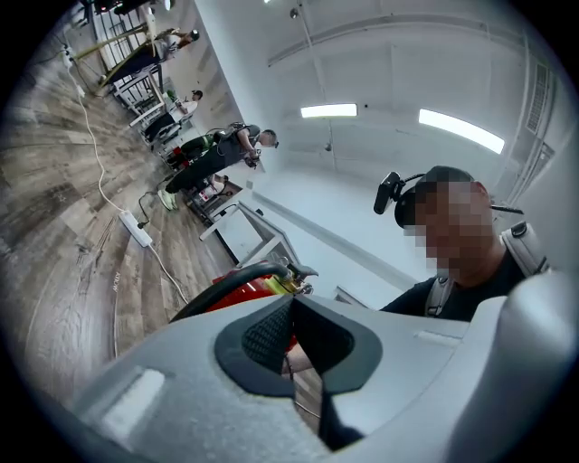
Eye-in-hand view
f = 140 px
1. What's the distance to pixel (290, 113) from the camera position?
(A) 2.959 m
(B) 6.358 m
A
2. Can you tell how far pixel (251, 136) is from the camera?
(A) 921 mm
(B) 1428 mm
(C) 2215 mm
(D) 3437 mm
B
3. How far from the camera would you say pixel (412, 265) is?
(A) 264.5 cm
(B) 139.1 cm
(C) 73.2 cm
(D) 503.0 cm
B
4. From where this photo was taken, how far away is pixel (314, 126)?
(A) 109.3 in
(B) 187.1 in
A
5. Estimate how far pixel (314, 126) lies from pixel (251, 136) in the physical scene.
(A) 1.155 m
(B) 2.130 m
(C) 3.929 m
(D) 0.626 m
B
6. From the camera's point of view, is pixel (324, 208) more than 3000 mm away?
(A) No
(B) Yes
A
